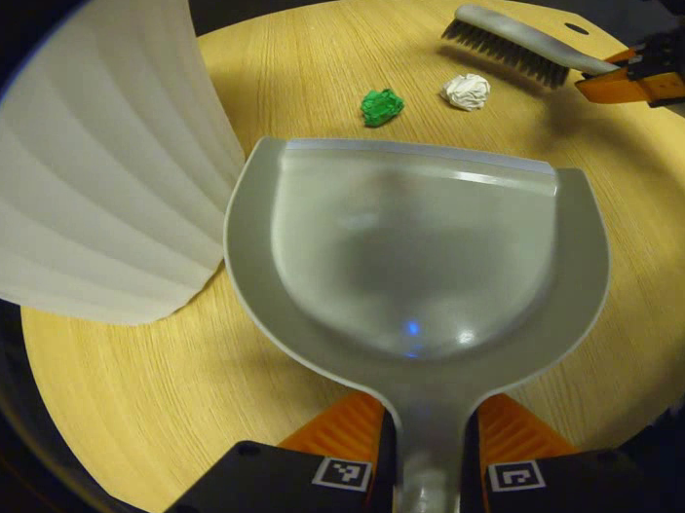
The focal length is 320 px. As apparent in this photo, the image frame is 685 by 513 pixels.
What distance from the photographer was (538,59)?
18.3 cm

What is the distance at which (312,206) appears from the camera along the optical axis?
17.1 cm

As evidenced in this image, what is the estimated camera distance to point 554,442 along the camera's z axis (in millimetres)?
66

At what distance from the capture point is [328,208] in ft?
0.557

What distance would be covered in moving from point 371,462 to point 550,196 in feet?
0.584

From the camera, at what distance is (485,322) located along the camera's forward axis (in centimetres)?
14.2

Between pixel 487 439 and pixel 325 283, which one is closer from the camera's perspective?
pixel 487 439

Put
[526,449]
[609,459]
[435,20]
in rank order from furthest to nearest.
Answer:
[435,20] > [526,449] > [609,459]

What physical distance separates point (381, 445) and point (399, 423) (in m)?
0.015

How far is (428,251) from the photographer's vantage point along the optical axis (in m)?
0.157

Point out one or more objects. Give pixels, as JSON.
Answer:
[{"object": "round wooden tabletop", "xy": [661, 193]}]

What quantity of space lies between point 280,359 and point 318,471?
0.117 m

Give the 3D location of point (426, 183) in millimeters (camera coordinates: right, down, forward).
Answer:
(45, -46, 162)

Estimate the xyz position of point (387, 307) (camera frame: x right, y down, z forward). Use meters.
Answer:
(0.022, 0.029, 0.154)

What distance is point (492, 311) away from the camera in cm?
14.3

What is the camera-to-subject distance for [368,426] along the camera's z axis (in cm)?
9.6

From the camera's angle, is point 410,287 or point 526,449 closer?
point 526,449
